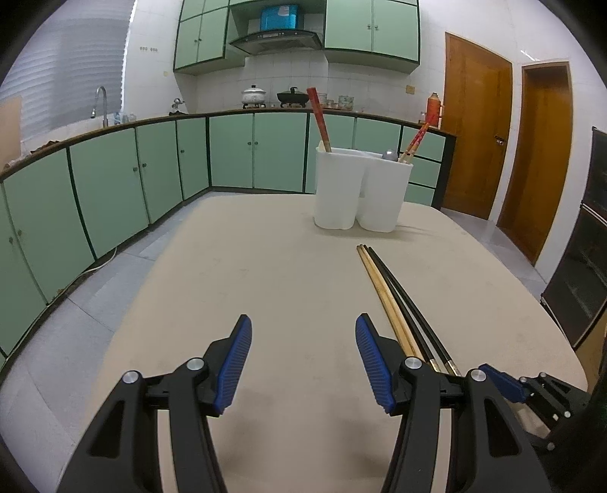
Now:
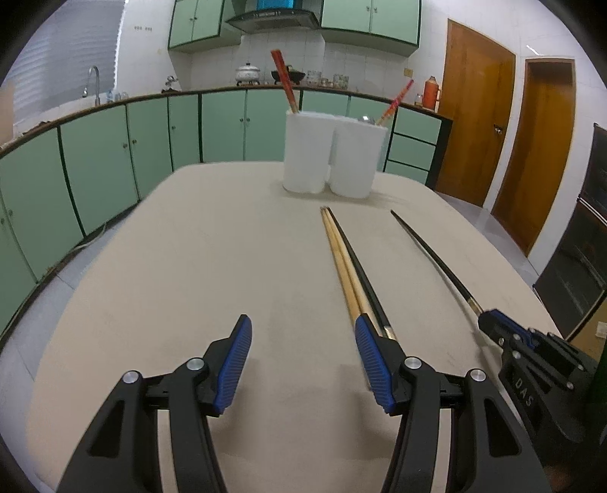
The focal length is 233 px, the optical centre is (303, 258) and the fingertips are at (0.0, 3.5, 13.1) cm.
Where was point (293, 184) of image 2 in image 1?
[325, 221]
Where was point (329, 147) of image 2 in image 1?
[359, 185]
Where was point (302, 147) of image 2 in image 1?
[335, 186]
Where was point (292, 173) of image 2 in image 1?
[324, 209]
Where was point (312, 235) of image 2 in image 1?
[351, 274]
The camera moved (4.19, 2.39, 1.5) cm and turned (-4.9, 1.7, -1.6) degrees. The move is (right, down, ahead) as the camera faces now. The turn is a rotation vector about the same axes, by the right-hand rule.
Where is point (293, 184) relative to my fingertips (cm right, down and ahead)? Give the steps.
Same point in image 1: (325, 221)
Lens distortion: small
With the camera's turn undone = (325, 221) rotated by (4.9, -1.7, 1.6) degrees = (320, 201)
Disparity in x = 320 - 293 = 27 px
Pixels from centre = 320 - 303 = 17 px
Depth = (focal length * move right - pixels from centre * move ahead) / disparity = (233 * 4.19 - 17 * 1.5) / 27 = (976.27 - 25.5) / 27 = 950.77 / 27 = 35.2 cm
Right of the camera: about -1.6 cm
Down from the camera: about -11.5 cm
From the fingertips = (right, down, depth) - fingertips = (-1.6, -11.5, 35.2) - (0.0, 3.5, 13.1) = (-1.6, -15.0, 22.1) cm
If I closed now, would that point be between the fingertips? no
